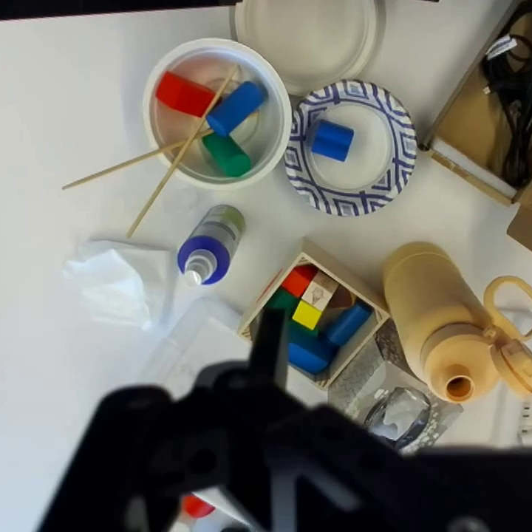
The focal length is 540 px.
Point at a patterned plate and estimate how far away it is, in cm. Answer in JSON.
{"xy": [338, 200], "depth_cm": 62.8}
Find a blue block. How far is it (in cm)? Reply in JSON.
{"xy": [242, 102], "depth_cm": 56.9}
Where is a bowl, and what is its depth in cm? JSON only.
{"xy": [199, 61], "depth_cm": 56.4}
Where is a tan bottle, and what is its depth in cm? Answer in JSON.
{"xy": [462, 342], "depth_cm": 48.3}
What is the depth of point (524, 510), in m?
0.083
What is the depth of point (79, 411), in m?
0.740
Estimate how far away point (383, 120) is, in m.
0.610
